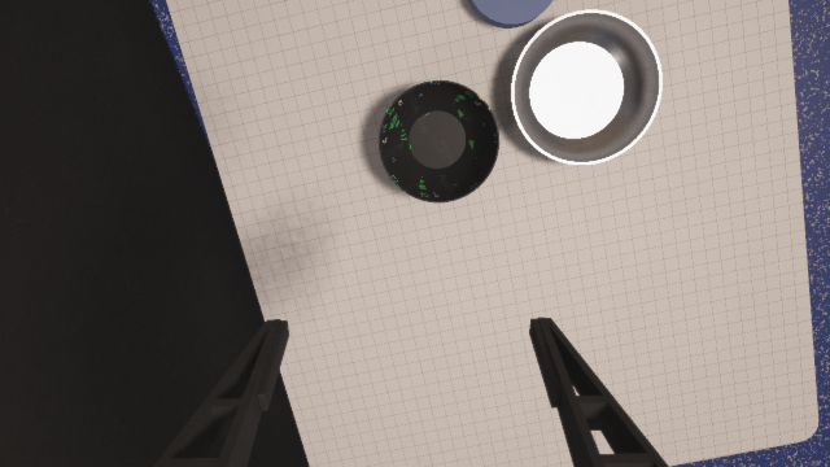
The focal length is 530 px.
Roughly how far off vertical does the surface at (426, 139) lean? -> 90°
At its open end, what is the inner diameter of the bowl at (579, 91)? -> 101 mm
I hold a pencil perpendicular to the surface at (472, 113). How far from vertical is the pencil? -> 59°
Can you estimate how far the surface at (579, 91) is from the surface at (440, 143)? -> 109 mm
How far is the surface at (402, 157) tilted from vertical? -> 37°
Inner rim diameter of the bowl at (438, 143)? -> 82 mm
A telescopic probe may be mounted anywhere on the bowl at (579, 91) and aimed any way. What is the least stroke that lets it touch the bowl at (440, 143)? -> 16 mm
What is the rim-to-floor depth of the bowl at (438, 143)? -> 42 mm
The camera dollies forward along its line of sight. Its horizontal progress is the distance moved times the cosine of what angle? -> 77°
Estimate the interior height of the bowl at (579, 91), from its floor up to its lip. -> 25 mm
